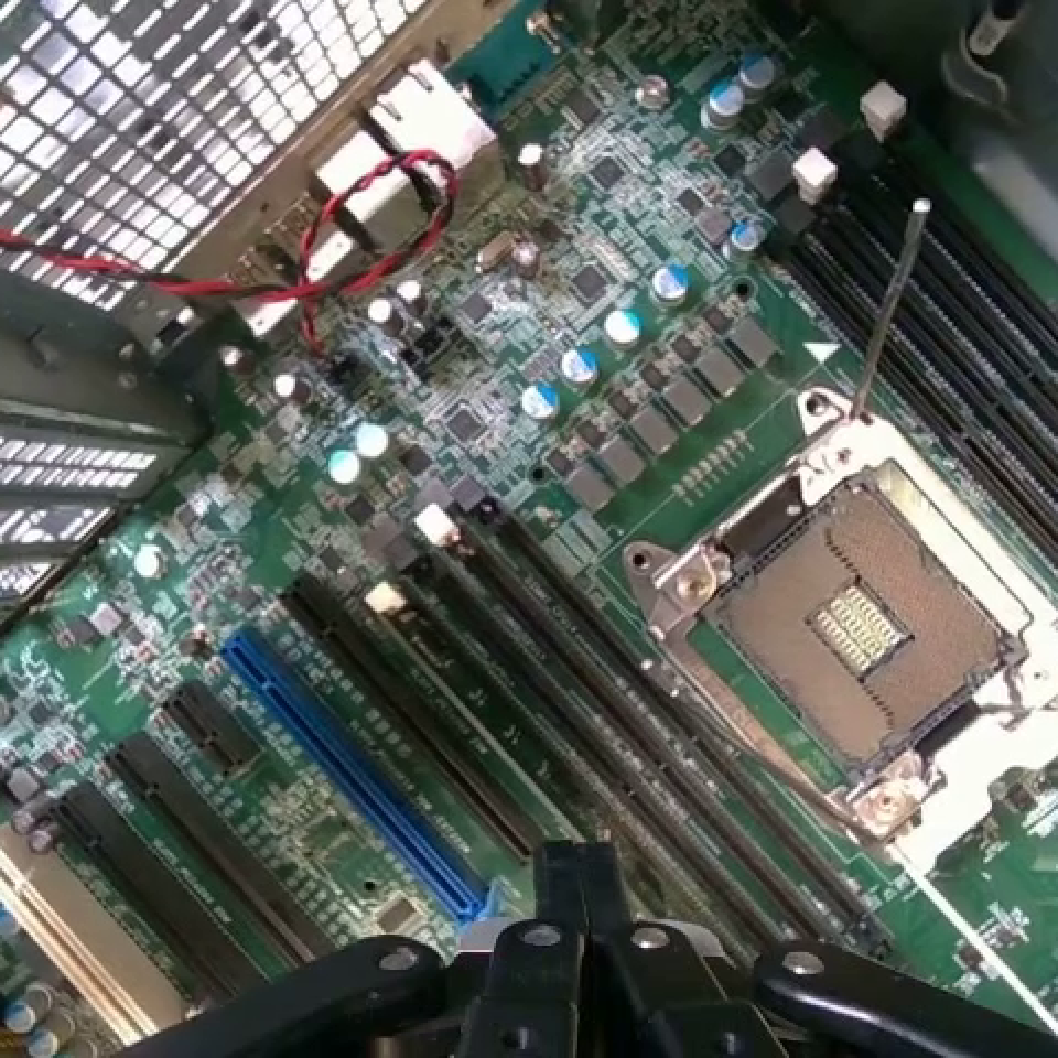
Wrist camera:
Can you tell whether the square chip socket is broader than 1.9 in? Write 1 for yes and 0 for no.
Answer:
1
